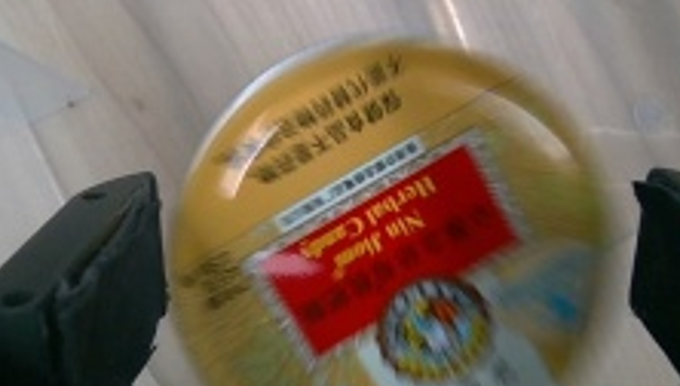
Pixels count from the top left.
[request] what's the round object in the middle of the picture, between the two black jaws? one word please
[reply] tin
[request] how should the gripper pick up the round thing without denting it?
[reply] close the jaws gently on opposite sides of the rim and avoid squeezing too hard.
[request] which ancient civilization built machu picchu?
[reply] the inca civilization built machu picchu.
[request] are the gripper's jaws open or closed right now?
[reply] open, spread wide apart
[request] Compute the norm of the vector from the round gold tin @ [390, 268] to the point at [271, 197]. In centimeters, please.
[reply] 1.8 cm
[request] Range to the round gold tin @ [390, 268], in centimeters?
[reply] 8.6 cm
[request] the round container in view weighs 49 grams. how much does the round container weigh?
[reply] it weighs 49 grams.
